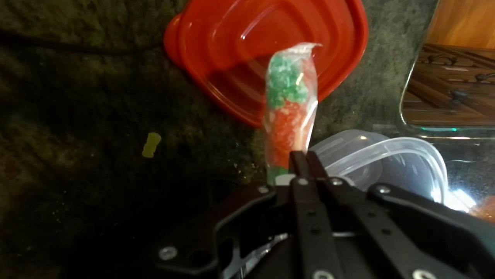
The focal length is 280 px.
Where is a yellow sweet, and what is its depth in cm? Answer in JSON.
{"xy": [151, 144], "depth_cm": 30.2}
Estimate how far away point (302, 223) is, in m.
0.09
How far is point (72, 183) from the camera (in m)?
0.32
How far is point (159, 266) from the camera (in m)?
0.08
